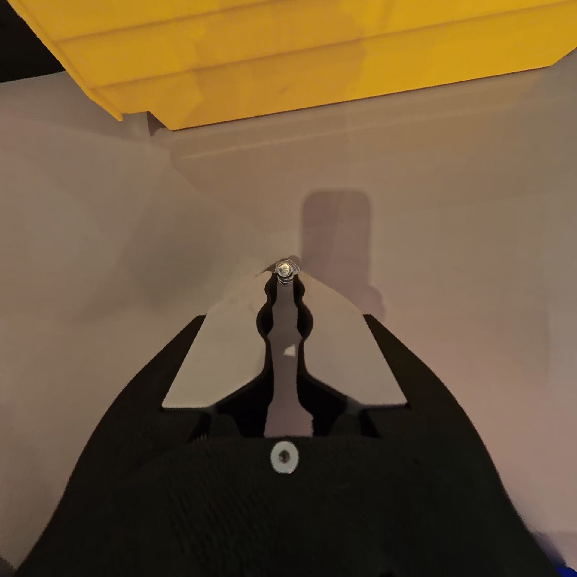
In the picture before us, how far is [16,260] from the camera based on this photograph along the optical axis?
183mm

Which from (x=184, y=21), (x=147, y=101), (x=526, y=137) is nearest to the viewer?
(x=184, y=21)

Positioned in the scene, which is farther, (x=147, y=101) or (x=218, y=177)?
(x=218, y=177)

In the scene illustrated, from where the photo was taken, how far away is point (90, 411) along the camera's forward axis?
0.185 metres

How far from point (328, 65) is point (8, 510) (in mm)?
386

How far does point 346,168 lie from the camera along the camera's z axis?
0.565 ft

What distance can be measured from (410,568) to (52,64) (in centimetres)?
30.6

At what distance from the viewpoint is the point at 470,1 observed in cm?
10.6

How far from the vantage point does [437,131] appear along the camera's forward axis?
0.169 meters

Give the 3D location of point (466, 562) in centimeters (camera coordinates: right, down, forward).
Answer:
(2.8, 4.3, 3.8)

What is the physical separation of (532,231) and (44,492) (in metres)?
0.411

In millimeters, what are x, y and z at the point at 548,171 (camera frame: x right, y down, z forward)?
(179, -81, 167)

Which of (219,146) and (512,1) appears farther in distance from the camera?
(219,146)

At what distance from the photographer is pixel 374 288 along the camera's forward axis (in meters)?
0.175

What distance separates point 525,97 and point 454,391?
0.686 feet

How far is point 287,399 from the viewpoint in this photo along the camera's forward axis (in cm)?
18.0

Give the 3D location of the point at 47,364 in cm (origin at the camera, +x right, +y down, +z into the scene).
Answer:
(-18.4, 5.8, 18.5)

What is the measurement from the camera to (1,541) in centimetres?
19.1

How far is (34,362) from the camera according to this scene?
7.29 inches

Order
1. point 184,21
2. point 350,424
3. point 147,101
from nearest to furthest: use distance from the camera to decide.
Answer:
point 350,424
point 184,21
point 147,101

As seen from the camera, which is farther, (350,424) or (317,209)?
(317,209)

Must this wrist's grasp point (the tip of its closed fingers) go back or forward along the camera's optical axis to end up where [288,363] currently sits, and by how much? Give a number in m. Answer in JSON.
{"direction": "forward", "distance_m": 0.034}

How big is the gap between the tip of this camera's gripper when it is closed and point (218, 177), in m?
0.094

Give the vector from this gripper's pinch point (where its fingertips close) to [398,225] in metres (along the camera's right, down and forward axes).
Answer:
(0.080, -0.039, 0.027)

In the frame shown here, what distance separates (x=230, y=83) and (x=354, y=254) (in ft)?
0.415

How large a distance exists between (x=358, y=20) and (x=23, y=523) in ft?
1.293

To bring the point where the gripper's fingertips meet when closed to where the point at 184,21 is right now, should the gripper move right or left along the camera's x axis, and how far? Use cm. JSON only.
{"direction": "left", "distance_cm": 4.0}
